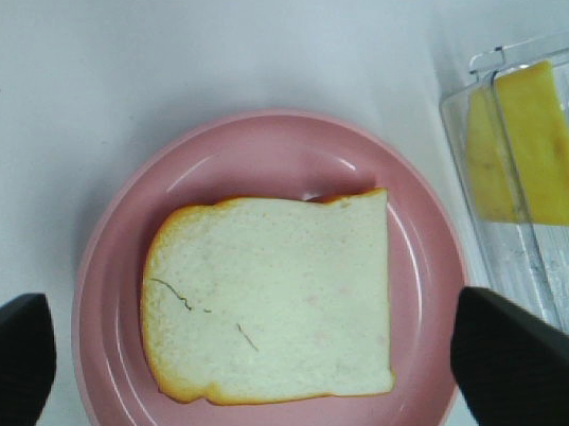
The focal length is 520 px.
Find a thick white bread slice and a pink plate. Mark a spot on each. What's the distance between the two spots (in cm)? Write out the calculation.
Thick white bread slice: at (266, 303), depth ≈ 26.4 cm
Pink plate: at (272, 154), depth ≈ 28.6 cm
Gap in the image plane ≈ 7.7 cm
Depth gap = 28.6 − 26.4 = 2.2 cm
Total distance = √(gap in the image plane² + depth gap²) = √(7.7² + 2.2²) = 8.0 cm
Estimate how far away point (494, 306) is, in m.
0.106
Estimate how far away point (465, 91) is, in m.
0.311
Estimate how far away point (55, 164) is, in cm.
26.5
